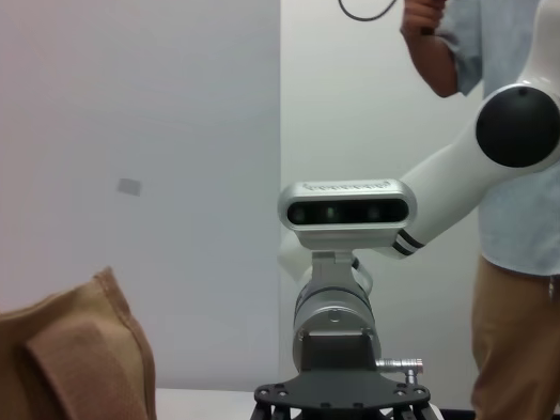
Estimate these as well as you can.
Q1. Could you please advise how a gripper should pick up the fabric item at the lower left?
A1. Pinch a raised edge gently.

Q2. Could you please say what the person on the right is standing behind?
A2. A white robot arm.

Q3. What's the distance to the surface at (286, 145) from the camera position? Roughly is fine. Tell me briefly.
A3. Roughly 2.0 metres.

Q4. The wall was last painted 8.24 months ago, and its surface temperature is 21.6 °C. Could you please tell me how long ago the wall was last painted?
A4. The wall was last painted 8.24 months ago.

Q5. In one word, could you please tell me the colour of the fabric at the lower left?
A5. Brown

